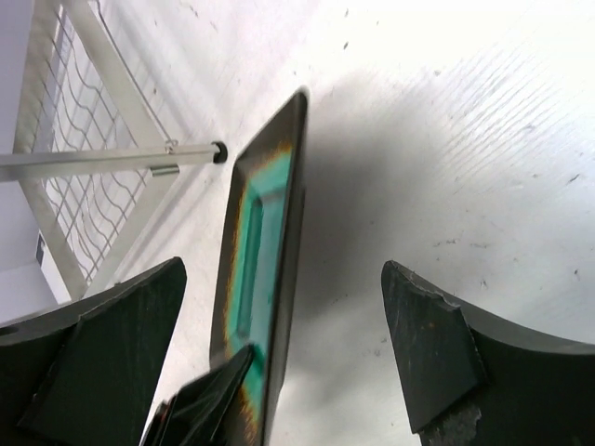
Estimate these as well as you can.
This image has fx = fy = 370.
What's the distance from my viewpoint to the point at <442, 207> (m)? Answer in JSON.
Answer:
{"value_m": 0.250}
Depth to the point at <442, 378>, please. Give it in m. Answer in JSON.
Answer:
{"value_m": 0.089}
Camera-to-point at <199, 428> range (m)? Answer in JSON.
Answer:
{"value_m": 0.240}
